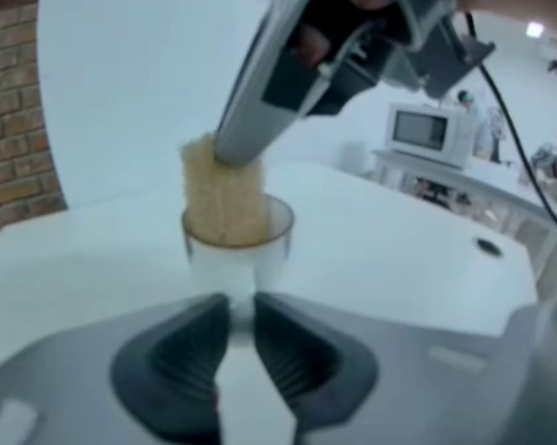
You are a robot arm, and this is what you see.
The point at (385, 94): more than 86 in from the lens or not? No.
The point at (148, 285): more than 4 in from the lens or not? Yes.
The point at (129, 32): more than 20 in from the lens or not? No.
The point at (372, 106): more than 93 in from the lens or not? No.
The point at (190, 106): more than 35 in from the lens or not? No.
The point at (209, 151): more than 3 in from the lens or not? Yes.
